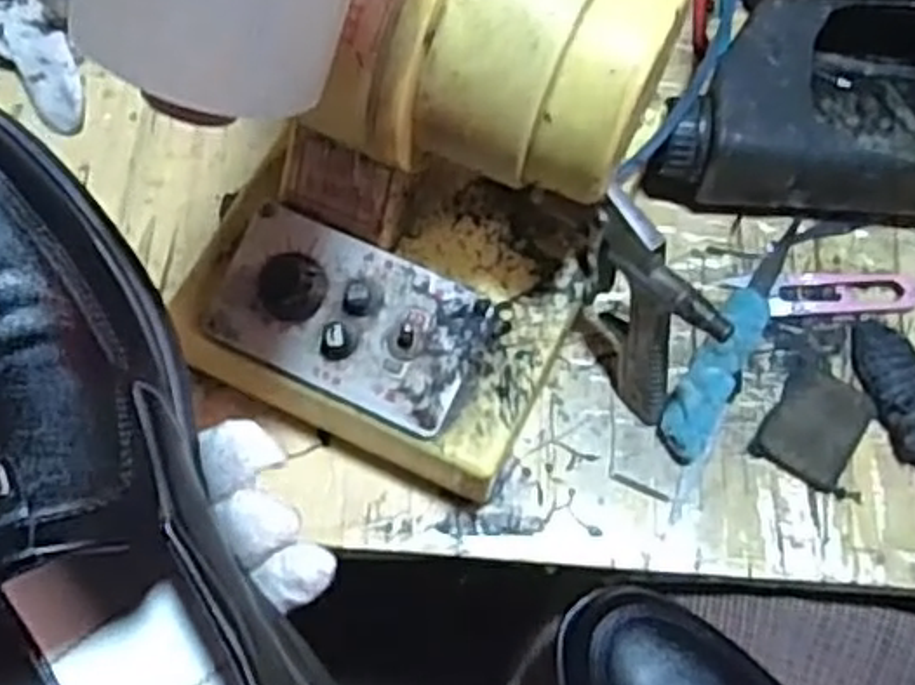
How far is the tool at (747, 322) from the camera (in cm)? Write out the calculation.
Opposite edges: (795, 220), (671, 454)
Physical span across the line of sight ≈ 13.4 cm
Span in pixels = √((795 - 671)² + (454 - 220)²) = 265 px
Focal length ≈ 1030 px
Depth = focal length · physical span / span in pixels = 1030 · 13.4 / 265 = 52.1 cm
